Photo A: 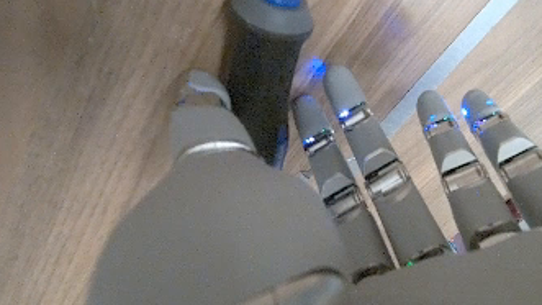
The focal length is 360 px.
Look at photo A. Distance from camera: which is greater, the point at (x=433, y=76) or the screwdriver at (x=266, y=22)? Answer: point at (x=433, y=76)
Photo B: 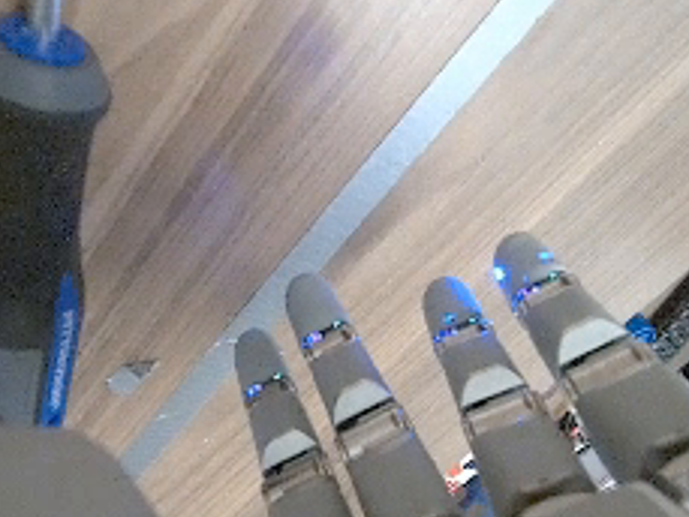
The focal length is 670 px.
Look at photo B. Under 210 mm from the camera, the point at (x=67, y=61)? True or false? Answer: True
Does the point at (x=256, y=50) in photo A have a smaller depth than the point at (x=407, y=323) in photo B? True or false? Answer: True
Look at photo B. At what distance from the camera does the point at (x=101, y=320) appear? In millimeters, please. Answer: 165
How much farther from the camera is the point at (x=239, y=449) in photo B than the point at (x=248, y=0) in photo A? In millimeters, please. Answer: 132
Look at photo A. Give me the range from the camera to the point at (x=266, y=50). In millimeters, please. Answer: 109
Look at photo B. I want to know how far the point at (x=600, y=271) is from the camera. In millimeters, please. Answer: 296
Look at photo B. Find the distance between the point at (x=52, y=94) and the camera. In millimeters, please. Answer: 108
